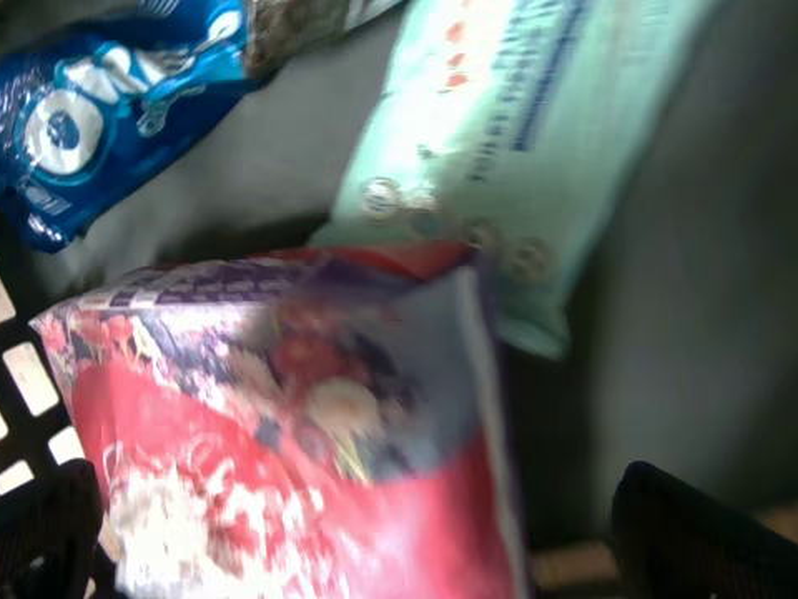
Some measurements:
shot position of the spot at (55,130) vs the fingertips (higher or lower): higher
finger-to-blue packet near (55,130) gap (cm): 13.8
